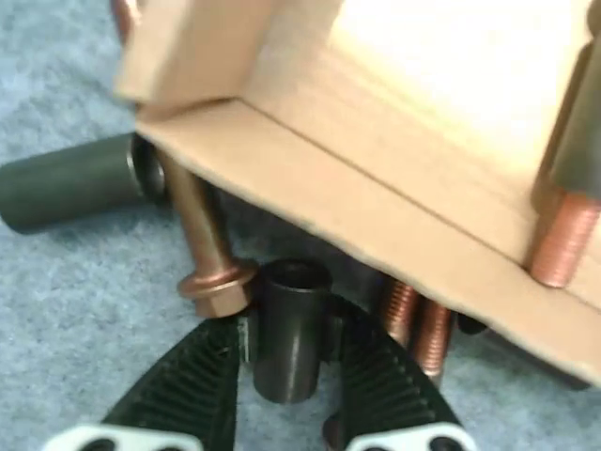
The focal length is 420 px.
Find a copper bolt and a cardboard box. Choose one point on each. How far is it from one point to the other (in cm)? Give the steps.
Copper bolt: pixel (566, 225), depth ~ 9.4 cm
Cardboard box: pixel (389, 124), depth ~ 9.5 cm
Gap across the image ~ 4.5 cm
Depth gap = 9.5 - 9.4 = 0.1 cm
Straight-line distance = sqrt(gap across the image**2 + depth gap**2) = sqrt(4.5**2 + 0.1**2) = 4.5 cm
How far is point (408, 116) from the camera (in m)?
0.095
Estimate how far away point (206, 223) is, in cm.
9.3
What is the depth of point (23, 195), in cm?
8.7
